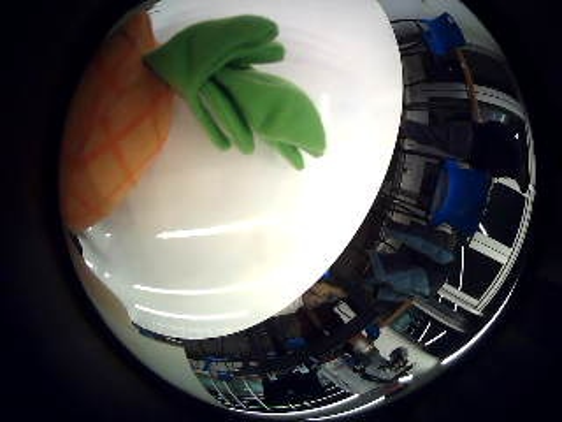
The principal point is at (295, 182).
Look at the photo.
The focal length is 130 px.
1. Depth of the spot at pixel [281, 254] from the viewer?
9.9 cm
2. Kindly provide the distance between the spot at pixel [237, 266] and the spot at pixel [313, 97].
13.6 cm
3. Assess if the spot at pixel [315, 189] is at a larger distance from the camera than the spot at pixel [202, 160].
yes
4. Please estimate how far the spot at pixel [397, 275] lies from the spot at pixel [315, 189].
106.4 cm
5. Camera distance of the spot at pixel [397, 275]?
60.9 cm
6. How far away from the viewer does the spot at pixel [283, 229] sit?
9.4 cm
